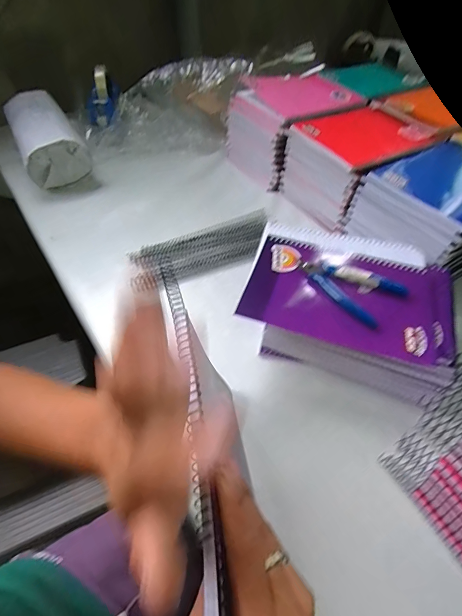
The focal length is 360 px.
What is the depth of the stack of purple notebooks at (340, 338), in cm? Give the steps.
Edge pixels: (248, 276), (455, 352)
Actual size ≈ 25.6 cm
Size in the image = sqrt((455 - 248)^2 + (352 - 276)^2) = 221 px
Depth = focal length * actual size / size in the image = 360 * 25.6 / 221 = 41.7 cm
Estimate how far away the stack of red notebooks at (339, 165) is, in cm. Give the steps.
Edge pixels: (270, 190), (434, 138)
Actual size ≈ 29.1 cm
Size in the image = sqrt((434 - 270)^2 + (190 - 138)^2) = 172 px
Depth = focal length * actual size / size in the image = 360 * 29.1 / 172 = 60.9 cm
